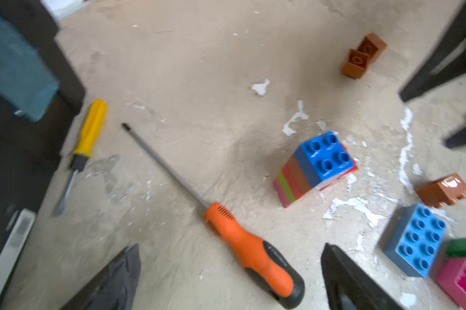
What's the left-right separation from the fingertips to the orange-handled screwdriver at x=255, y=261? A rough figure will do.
2 cm right to line up with the orange-handled screwdriver at x=255, y=261.
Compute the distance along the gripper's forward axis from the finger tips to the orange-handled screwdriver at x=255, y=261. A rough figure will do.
6 cm from the fingertips.
